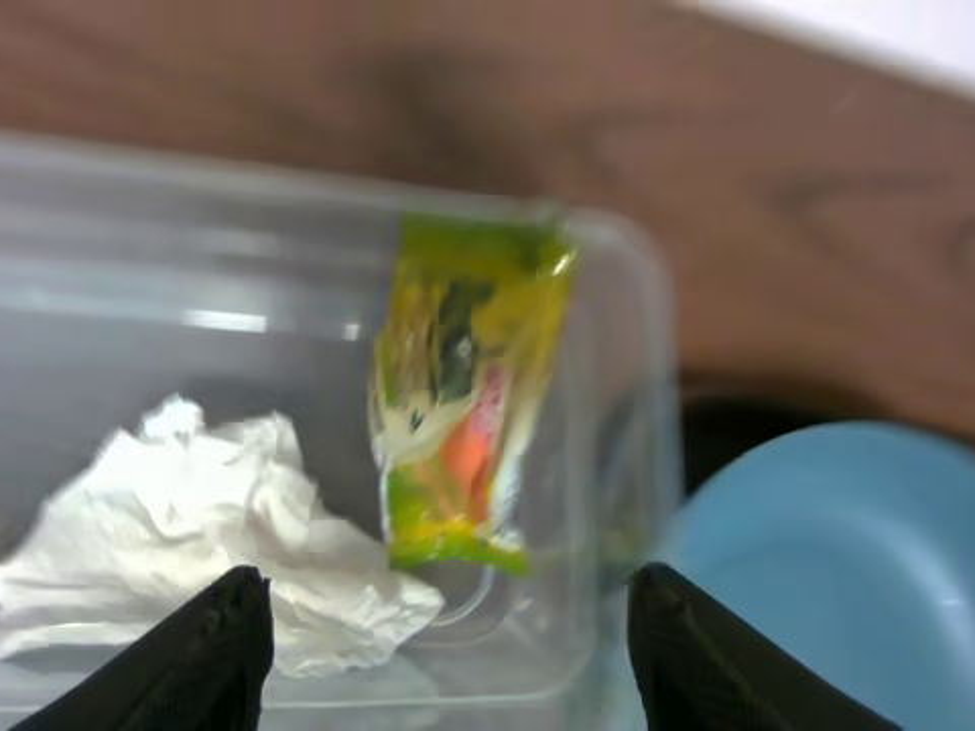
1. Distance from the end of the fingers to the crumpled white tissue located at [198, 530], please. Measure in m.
about 0.134m
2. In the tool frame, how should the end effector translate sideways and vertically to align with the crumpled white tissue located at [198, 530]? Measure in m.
left 0.076m, down 0.064m
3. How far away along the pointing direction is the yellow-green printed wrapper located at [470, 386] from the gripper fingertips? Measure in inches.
about 3.8in
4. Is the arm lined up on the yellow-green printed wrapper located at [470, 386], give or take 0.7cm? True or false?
false
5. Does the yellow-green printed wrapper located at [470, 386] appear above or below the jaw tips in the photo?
above
